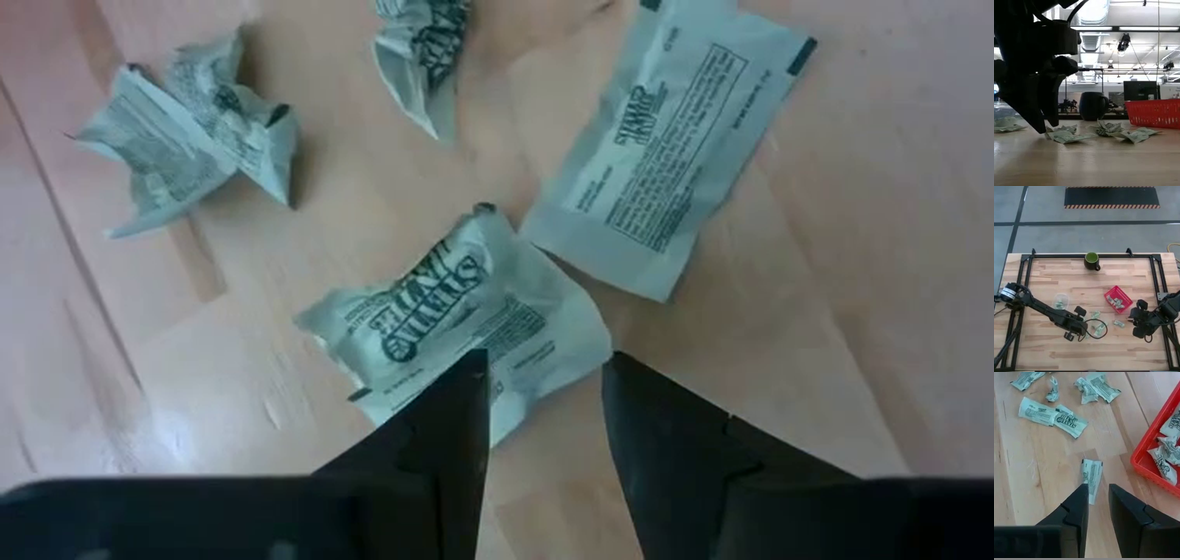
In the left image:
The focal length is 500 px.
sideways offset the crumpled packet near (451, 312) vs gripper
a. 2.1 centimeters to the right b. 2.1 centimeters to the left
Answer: b
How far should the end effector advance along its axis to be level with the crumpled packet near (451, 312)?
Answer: 0.7 centimeters
